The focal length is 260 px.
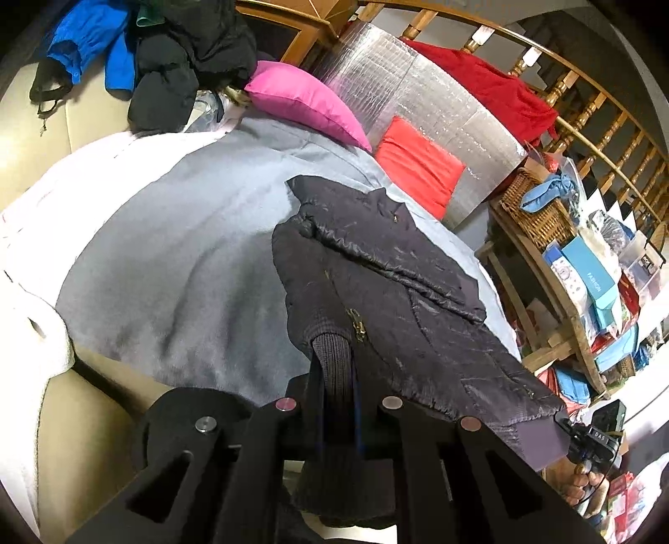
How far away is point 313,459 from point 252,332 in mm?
221

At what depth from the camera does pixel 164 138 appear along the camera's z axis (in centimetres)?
39.0

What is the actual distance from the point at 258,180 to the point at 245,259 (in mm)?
220

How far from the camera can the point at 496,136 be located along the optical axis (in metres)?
0.869

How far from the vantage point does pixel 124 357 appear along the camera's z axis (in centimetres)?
17.6

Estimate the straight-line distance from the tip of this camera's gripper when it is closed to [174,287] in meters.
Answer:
0.216

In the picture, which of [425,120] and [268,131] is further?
[425,120]

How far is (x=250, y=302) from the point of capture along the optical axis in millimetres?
292

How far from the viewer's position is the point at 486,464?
48 millimetres

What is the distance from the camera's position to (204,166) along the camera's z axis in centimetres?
40.3

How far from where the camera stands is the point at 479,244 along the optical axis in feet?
4.262

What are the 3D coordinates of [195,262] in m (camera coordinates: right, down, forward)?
(-0.169, -0.032, 0.282)

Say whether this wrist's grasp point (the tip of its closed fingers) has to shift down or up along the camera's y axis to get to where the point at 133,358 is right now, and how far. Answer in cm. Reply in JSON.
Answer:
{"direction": "down", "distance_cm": 3.1}

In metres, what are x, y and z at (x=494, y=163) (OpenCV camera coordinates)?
(0.767, -0.599, 0.958)

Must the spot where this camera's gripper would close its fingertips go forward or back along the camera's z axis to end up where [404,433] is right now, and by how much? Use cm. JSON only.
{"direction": "back", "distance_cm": 6.7}

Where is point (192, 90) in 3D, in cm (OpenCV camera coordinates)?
(-30.6, -43.0, 37.0)

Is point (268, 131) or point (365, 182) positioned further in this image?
point (365, 182)

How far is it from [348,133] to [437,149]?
0.567 metres

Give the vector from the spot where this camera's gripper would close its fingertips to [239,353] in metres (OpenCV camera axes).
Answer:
(-0.097, 0.032, 0.118)

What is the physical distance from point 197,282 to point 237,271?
55 mm

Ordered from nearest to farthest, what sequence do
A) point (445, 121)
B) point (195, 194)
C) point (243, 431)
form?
point (243, 431) → point (195, 194) → point (445, 121)

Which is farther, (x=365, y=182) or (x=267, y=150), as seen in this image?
(x=365, y=182)

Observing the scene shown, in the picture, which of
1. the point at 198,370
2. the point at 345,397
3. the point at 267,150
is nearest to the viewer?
the point at 345,397

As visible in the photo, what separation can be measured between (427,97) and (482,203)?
61.8cm

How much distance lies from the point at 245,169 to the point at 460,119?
99.1 centimetres

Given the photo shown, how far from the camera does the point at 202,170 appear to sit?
394 mm

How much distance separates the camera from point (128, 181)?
0.284m
